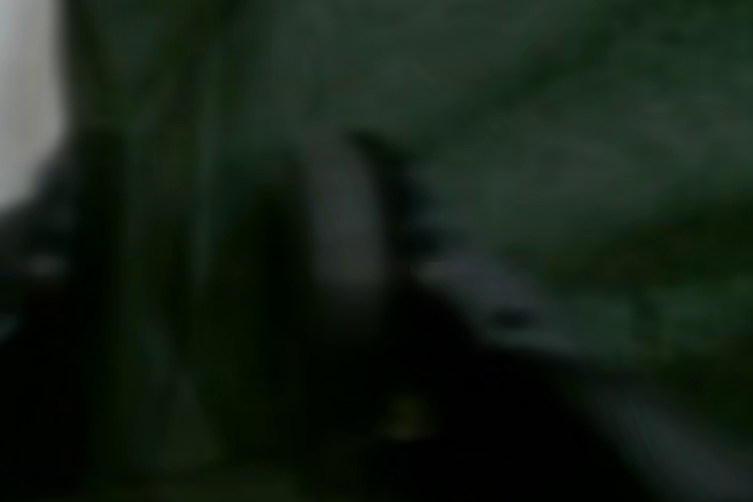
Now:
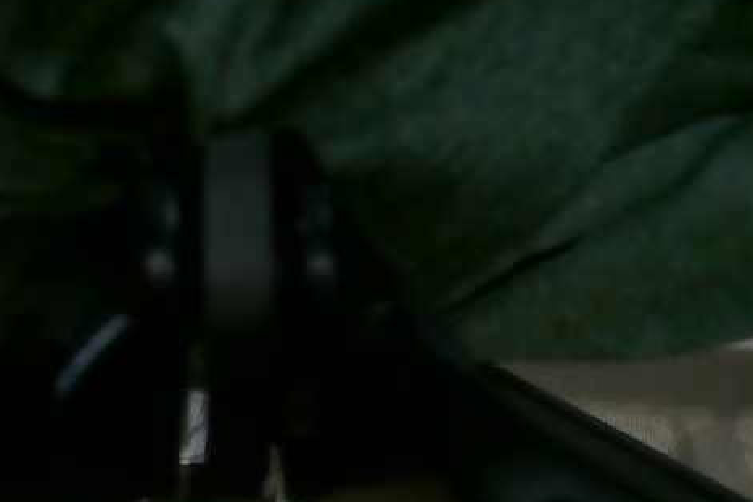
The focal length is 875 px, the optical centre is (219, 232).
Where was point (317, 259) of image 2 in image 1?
moved
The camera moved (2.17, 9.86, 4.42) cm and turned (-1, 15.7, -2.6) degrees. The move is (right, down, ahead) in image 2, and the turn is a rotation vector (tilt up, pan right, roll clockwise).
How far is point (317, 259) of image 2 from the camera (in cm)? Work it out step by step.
In image 1: it moved, so can't triangulate
Depth by eye ≈ 9.3 cm
